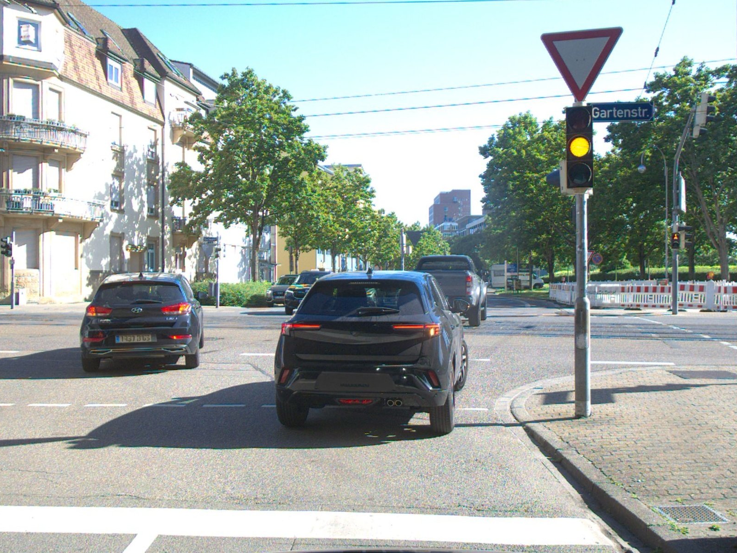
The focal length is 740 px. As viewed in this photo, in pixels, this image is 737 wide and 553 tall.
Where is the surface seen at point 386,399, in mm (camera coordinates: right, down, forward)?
(163, 1066, 6775)

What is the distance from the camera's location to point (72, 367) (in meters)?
12.2

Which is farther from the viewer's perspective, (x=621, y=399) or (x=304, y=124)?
(x=304, y=124)

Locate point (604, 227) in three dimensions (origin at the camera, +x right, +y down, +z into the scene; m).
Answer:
(17.22, -3.42, 54.33)

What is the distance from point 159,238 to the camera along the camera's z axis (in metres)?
48.3

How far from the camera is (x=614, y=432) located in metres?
7.02

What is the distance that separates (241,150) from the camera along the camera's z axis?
138ft

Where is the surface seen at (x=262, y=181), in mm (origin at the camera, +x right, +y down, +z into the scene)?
(-6101, -5183, 42736)

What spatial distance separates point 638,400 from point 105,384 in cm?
709

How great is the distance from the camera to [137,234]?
45.5m

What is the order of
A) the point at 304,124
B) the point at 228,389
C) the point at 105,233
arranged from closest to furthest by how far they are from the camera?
the point at 228,389, the point at 105,233, the point at 304,124

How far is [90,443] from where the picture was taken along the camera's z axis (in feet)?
22.8

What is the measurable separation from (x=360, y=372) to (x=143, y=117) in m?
43.3

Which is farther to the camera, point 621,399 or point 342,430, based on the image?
point 621,399

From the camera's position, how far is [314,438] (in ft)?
22.0

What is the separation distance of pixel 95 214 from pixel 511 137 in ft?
108

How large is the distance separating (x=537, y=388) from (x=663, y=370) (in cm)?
254

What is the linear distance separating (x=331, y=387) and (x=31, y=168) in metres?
34.4

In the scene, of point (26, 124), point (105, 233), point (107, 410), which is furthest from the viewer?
point (105, 233)

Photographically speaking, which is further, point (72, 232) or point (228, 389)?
point (72, 232)

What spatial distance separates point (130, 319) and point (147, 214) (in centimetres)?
3747

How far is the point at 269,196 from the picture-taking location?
4510 centimetres

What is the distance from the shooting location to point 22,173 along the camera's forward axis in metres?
36.2
